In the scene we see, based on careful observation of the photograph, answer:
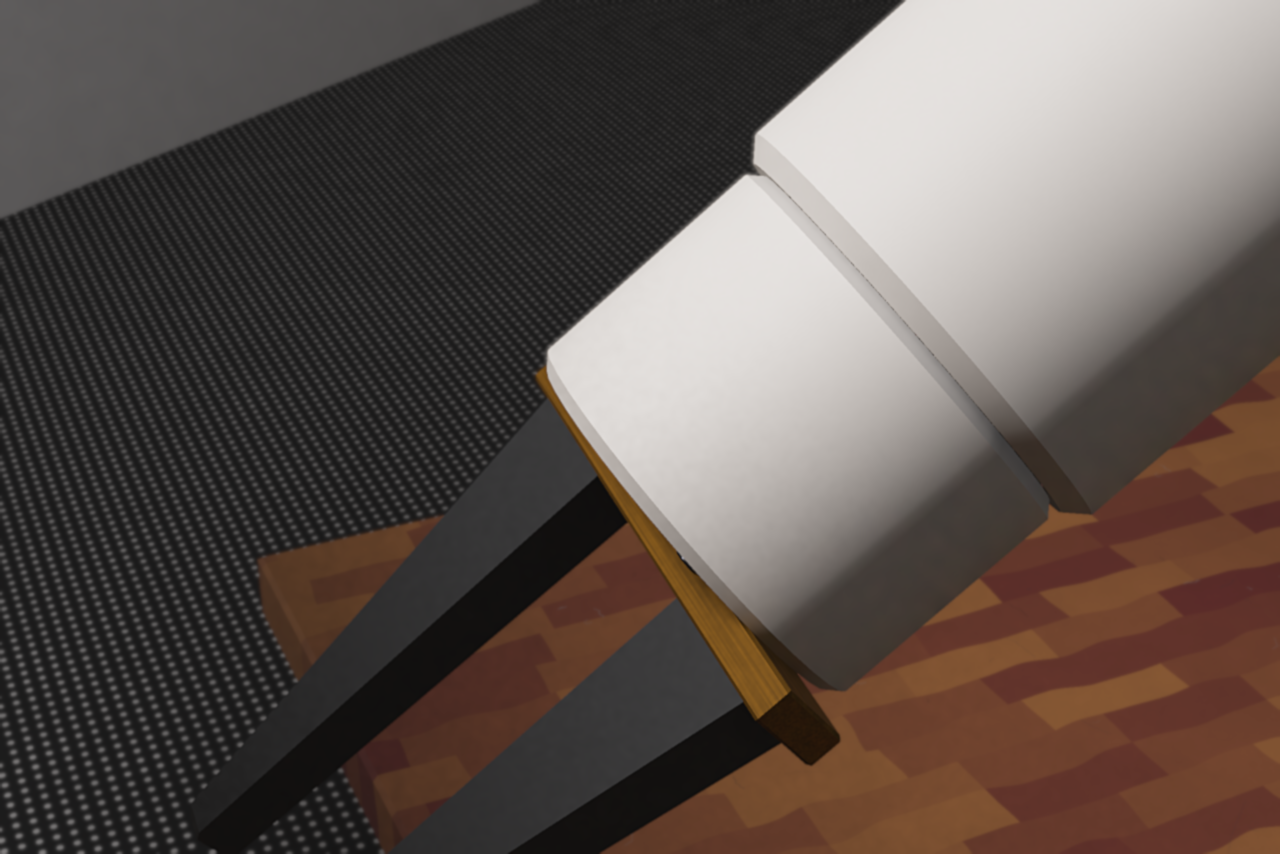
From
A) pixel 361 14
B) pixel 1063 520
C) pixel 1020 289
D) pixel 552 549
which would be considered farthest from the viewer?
pixel 361 14

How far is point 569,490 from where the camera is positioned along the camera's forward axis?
304 millimetres

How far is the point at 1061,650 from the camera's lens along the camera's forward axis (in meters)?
0.759

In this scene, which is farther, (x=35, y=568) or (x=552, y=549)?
(x=35, y=568)

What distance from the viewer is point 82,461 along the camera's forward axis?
6.783 feet

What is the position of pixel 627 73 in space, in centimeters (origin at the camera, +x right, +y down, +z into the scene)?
(-1.9, -54.2, 308.3)

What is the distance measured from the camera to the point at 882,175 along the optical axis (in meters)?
0.258

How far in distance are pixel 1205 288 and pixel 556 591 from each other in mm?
552

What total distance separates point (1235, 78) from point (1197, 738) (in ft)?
1.657

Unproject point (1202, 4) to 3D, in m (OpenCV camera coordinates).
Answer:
(0.070, -0.053, 0.250)

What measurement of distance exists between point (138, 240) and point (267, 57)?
480 millimetres

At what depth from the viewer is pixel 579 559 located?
0.310 m

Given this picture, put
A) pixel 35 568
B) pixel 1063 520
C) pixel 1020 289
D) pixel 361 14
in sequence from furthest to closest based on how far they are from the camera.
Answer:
pixel 361 14
pixel 35 568
pixel 1063 520
pixel 1020 289

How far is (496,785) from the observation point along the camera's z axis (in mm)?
278

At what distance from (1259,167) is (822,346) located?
5.9cm

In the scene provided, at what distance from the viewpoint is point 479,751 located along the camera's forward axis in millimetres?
706

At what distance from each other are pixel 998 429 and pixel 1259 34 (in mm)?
59

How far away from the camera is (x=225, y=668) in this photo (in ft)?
5.780

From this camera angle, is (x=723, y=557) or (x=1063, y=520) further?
(x=1063, y=520)

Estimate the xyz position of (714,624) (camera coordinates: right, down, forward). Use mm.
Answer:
(10, 26, 269)

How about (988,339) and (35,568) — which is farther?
(35,568)

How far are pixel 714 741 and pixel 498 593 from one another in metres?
0.056

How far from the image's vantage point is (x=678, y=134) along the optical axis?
286.4 centimetres
